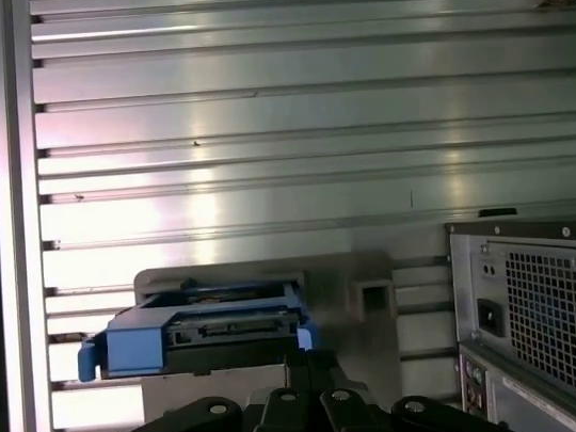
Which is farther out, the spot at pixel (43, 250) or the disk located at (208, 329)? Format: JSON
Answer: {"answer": "spot at pixel (43, 250)"}
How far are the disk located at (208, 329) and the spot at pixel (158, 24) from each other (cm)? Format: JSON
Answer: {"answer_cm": 28.5}
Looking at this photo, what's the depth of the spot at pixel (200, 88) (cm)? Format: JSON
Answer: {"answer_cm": 36.7}
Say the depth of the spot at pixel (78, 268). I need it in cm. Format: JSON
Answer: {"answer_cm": 36.0}
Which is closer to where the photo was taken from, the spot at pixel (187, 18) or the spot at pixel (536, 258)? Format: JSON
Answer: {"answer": "spot at pixel (536, 258)"}
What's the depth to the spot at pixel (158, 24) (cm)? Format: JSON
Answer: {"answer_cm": 36.7}
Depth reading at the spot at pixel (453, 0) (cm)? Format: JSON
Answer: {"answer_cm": 37.8}
